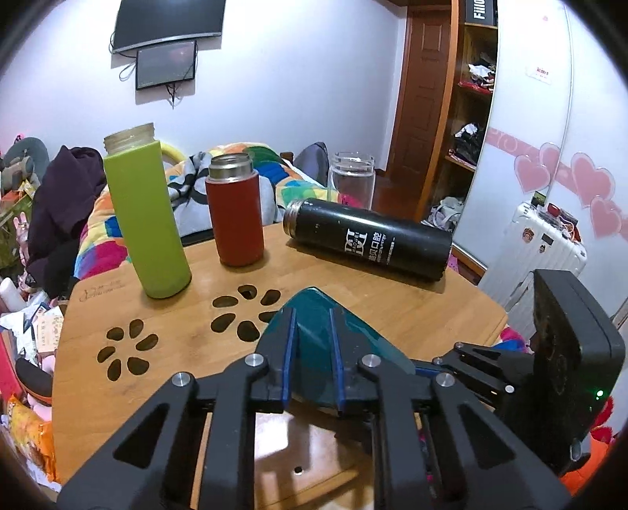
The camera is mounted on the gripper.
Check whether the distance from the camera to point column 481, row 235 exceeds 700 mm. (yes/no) yes
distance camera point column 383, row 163 Looks like 2491 mm.
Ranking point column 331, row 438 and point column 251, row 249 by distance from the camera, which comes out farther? point column 251, row 249
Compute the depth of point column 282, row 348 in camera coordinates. Estimated at 93 mm.
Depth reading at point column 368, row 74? Roughly 1768 mm from the viewpoint.
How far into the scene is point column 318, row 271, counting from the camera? The depth is 287 mm.
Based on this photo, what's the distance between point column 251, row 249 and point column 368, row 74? approx 2313 mm
